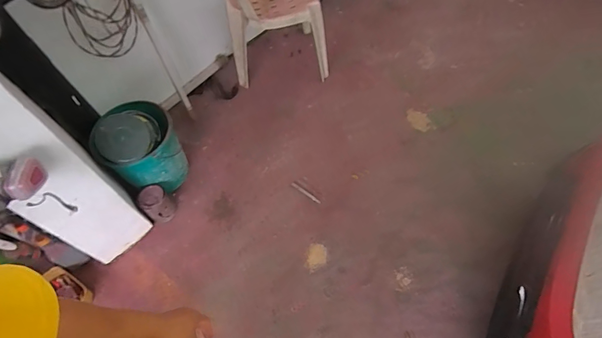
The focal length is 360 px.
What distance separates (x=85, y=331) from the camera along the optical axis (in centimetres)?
41.2

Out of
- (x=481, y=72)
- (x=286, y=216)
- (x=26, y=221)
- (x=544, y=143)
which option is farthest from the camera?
(x=481, y=72)

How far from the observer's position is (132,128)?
1.281m

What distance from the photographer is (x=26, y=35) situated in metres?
1.231

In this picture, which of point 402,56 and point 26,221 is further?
point 402,56

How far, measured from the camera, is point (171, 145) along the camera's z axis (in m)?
1.345

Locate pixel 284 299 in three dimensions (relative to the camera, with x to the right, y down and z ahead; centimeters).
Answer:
(-6.0, 46.5, 129.3)

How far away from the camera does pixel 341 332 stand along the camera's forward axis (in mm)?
1210

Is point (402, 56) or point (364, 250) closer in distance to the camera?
point (364, 250)

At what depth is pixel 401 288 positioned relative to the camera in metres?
1.283

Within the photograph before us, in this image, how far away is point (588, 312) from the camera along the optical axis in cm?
72.0

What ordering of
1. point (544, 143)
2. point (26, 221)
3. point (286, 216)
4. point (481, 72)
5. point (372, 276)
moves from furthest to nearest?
point (481, 72)
point (544, 143)
point (286, 216)
point (372, 276)
point (26, 221)

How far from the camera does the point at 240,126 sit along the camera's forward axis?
5.635 feet

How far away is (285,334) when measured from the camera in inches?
48.54

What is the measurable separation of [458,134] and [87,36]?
1.623 meters

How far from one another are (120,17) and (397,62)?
1.304 metres

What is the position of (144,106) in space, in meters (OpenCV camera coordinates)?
(-0.622, -0.248, 1.440)

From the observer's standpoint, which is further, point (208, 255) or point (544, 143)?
point (544, 143)

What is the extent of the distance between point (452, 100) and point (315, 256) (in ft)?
3.336

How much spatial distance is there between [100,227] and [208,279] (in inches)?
16.28

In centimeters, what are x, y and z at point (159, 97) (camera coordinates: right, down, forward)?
(-67.4, -34.3, 172.6)

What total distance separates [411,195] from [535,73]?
1011 mm

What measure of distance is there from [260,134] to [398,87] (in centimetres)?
73.4
